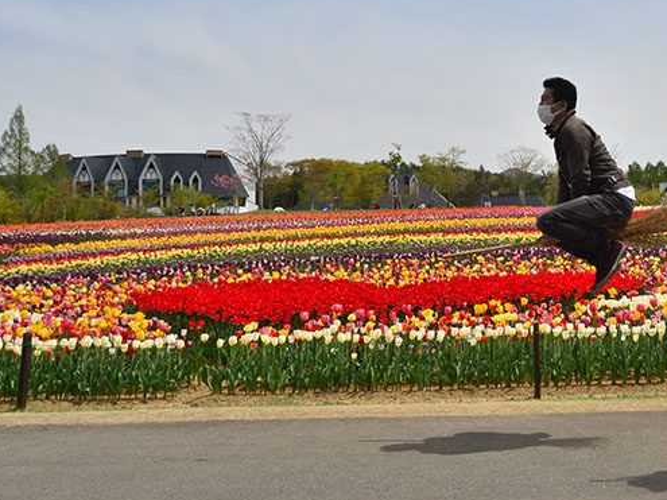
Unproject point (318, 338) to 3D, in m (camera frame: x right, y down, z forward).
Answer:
(-0.16, 1.00, 9.43)

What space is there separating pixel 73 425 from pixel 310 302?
4096mm

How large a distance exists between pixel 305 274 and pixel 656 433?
11.1 m

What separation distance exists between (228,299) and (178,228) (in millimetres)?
24774

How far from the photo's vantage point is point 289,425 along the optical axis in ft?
24.2

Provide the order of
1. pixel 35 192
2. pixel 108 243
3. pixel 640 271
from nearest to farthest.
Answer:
pixel 640 271
pixel 108 243
pixel 35 192

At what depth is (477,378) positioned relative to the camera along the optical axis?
906 centimetres

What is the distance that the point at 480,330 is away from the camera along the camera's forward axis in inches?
362

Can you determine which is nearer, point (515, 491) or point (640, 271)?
point (515, 491)

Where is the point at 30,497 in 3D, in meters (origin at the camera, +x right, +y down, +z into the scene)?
(-1.91, 1.57, 5.44)

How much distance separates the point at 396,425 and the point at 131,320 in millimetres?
4924

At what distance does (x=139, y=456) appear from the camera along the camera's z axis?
6.41 meters

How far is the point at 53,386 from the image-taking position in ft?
29.5

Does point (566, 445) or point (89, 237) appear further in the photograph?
point (89, 237)

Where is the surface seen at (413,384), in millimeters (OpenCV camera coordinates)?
(874, 1480, 9168)

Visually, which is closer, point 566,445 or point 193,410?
point 566,445

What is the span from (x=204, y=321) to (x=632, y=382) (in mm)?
5239

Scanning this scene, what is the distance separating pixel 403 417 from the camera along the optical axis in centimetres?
758

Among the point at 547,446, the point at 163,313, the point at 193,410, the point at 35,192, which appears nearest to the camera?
the point at 547,446

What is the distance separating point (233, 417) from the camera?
7817mm

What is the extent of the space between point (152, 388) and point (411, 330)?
287 cm

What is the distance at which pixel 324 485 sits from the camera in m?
5.48

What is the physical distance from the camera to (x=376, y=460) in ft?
19.8
